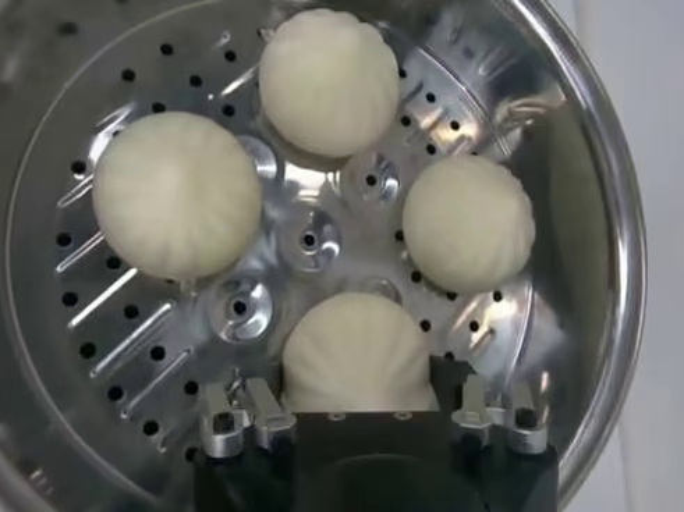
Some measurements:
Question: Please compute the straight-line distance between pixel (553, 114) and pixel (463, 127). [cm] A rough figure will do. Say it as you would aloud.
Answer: five centimetres

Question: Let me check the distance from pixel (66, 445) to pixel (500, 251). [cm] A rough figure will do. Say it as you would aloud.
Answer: twenty-one centimetres

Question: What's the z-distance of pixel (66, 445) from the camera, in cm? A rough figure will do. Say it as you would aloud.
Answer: nineteen centimetres

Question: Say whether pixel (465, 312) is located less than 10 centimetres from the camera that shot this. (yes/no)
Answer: no

